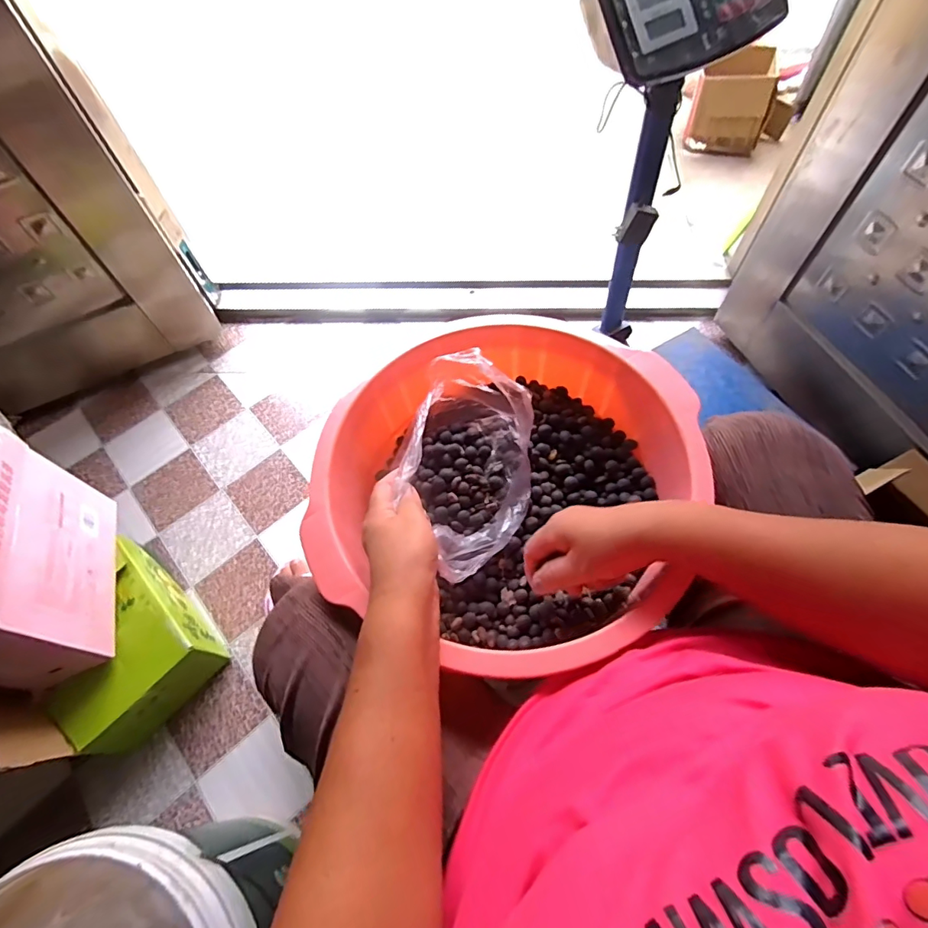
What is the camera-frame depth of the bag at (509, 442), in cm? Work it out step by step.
Edge pixels: (469, 349), (460, 582)
Real span parallel to the image plane ~ 22.5 cm
Apparent span = sqrt((469 - 460)**2 + (582 - 349)**2) = 233 px
Focal length ~ 490 px
Distance = focal length * real span / apparent span = 490 * 22.5 / 233 = 47.3 cm
